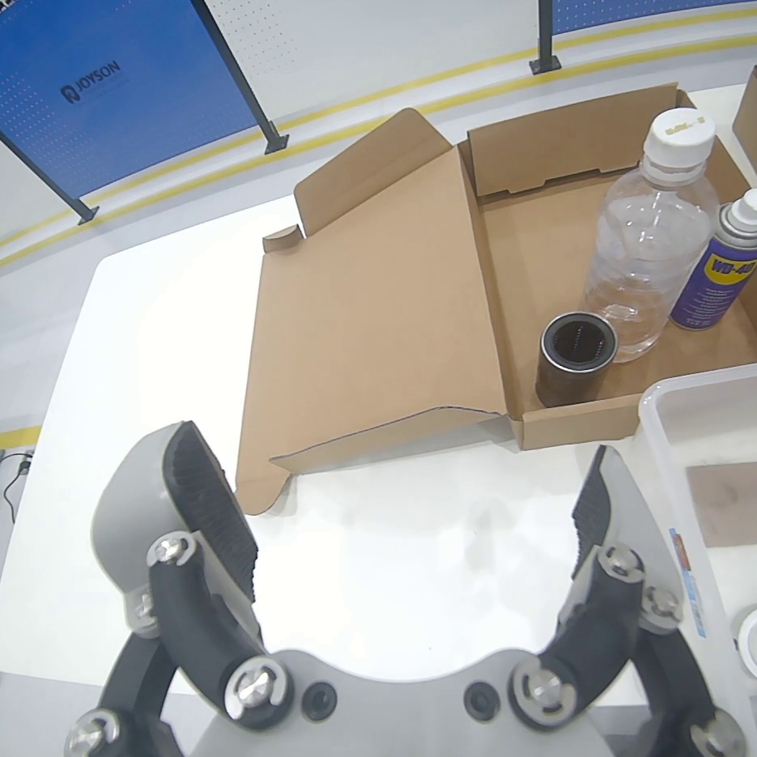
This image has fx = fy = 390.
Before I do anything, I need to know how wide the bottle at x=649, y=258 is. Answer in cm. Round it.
6 cm
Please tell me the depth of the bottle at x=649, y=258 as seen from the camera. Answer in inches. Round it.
9 in
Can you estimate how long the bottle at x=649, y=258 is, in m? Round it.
0.13 m
